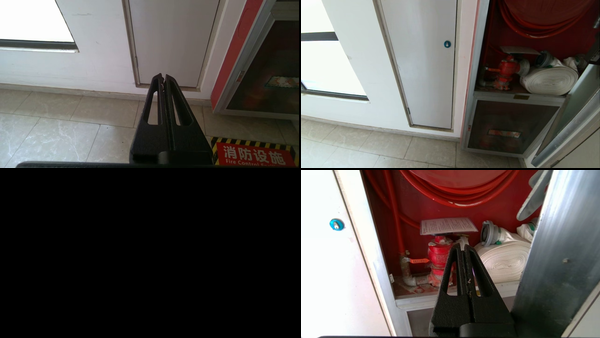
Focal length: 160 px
How do the inspection card at (447, 225) and pixel (371, 293) compare, which is closer to the camera? Reply in plain English. -> The inspection card at (447, 225) is nearer the lens.
Range to the red hydrant valve at (438, 255)? Round it. Reply in plain English. -> That's 0.61 m.
Depth difference? pixel (415, 217) vs. pixel (484, 195). Round it. Reply in plain English. -> Approximately 0.11 m.
